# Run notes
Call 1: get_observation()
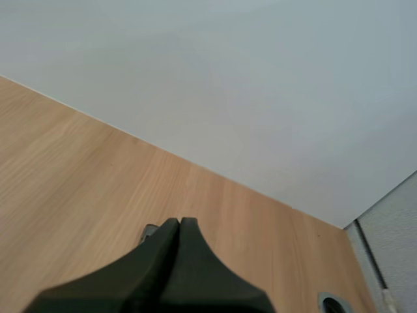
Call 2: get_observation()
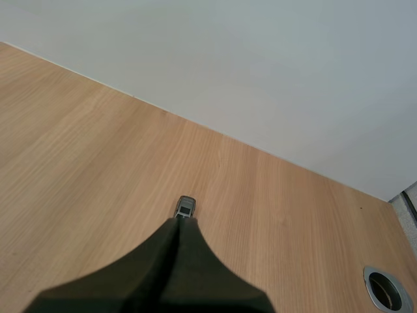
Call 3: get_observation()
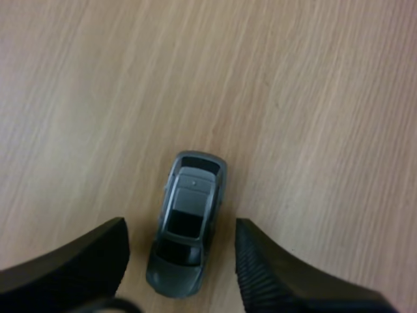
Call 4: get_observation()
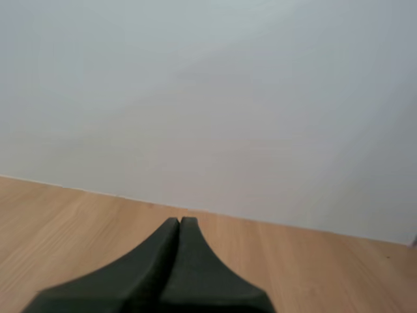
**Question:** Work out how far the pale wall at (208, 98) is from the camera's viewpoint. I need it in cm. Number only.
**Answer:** 43.3

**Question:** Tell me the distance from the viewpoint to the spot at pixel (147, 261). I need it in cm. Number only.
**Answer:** 7.1

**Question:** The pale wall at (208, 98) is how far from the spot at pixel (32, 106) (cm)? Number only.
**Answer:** 31.9

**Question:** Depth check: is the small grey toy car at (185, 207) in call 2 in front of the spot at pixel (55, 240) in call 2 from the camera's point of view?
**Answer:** nope

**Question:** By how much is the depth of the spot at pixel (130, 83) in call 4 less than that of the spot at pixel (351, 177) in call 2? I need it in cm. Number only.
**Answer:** 10.9

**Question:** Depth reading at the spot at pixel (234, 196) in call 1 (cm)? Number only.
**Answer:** 53.2

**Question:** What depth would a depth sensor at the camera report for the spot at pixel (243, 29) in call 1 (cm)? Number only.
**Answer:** 39.4

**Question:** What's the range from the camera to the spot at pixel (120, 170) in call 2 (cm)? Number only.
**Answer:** 38.1

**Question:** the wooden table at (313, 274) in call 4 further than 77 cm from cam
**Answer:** nope

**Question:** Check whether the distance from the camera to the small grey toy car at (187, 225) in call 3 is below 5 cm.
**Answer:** nope

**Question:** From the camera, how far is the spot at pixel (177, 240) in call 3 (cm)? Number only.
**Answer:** 10.9

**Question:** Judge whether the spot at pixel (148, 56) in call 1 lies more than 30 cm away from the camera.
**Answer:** yep

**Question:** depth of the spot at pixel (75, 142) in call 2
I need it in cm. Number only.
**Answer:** 38.9

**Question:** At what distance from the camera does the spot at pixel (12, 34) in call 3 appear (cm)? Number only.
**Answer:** 12.6

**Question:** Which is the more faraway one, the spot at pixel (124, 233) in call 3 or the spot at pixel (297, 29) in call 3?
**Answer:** spot at pixel (297, 29) in call 3

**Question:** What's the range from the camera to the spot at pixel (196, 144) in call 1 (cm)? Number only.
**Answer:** 53.1

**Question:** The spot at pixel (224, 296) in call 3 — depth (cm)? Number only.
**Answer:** 12.8

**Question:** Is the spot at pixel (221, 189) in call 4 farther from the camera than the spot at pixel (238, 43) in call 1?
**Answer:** yep

